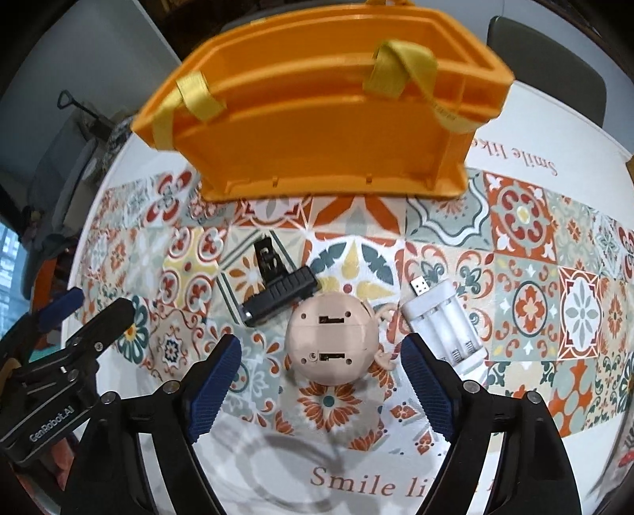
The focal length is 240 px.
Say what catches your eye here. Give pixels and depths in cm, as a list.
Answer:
- beige round toy (331, 343): 16.9 cm
- white battery charger (444, 321): 18.1 cm

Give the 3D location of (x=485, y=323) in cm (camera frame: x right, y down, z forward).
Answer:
(14.6, 4.4, 17.8)

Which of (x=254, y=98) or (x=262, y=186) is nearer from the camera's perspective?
(x=254, y=98)

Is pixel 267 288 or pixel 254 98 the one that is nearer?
pixel 254 98

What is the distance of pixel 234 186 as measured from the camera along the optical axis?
249 millimetres

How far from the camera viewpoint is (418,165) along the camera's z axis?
0.621ft

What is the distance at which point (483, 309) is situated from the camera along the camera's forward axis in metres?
0.182

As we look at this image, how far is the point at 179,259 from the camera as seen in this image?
0.858 ft

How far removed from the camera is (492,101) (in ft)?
0.316

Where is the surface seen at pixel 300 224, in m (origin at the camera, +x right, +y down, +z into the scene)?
(-0.019, -0.048, 0.238)

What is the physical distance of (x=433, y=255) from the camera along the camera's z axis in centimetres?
20.4

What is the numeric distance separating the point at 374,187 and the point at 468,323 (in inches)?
5.81

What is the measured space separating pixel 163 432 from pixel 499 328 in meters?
0.243

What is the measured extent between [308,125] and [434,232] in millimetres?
145

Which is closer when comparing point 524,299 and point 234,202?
point 524,299

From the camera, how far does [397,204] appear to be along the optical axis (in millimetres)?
224

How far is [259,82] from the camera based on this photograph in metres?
0.112

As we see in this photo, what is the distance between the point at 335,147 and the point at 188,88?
126 mm
